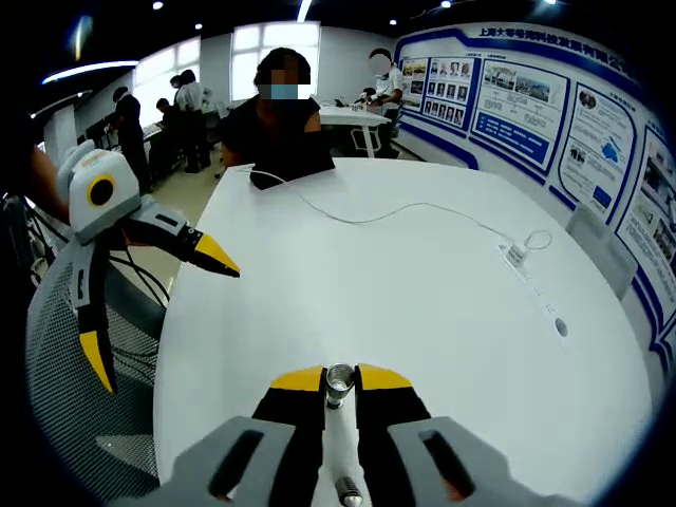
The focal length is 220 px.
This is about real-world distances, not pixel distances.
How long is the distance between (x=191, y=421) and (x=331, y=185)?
50.9cm

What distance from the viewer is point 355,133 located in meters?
2.03

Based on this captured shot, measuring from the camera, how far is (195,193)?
6.817 feet

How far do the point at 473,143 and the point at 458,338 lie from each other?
9.177 ft

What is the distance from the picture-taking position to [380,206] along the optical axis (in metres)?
0.44

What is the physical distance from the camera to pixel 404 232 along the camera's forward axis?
14.97 inches

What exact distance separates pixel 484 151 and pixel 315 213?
2.59 meters

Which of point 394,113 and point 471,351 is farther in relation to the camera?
point 394,113

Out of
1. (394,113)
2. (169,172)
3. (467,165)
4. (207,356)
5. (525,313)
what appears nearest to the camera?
(207,356)

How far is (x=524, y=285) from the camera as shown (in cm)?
30.4

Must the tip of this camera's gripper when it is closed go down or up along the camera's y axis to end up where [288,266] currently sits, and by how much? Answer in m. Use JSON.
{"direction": "up", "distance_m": 0.055}

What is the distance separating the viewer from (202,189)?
7.034 ft

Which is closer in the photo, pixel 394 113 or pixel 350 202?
pixel 350 202

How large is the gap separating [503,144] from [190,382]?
2756 mm

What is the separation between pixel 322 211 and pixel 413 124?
3.81 m

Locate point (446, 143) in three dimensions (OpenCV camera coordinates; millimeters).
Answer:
(1466, -1664, 2559)

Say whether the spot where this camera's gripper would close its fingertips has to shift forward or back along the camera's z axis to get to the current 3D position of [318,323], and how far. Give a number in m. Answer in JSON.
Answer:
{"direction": "forward", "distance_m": 0.115}

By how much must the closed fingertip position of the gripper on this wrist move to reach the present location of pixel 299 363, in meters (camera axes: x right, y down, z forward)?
(-0.046, 0.040, 0.078)

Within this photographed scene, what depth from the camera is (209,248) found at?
0.17m

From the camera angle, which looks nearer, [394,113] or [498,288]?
[498,288]

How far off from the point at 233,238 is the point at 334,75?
4.53m

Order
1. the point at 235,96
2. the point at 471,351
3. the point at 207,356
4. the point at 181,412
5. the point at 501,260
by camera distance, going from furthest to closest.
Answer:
the point at 235,96 → the point at 501,260 → the point at 471,351 → the point at 207,356 → the point at 181,412

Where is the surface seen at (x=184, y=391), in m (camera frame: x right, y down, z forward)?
(-0.163, 0.134, 0.157)

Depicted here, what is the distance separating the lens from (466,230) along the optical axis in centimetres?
40.9

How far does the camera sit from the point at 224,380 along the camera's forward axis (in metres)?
0.18

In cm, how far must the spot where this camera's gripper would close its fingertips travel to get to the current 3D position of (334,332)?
11.0

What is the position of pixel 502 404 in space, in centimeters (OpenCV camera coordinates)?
(18.3, 16.3, 16.4)
